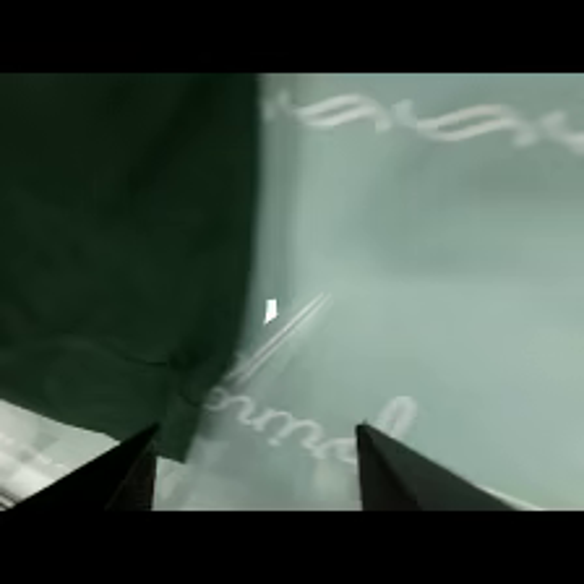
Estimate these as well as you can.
Checking point (22,340) against point (397,452), the farther from the camera turns out to be point (22,340).
Checking point (196,436) against point (340,426), the farther from the camera turns out to be point (196,436).
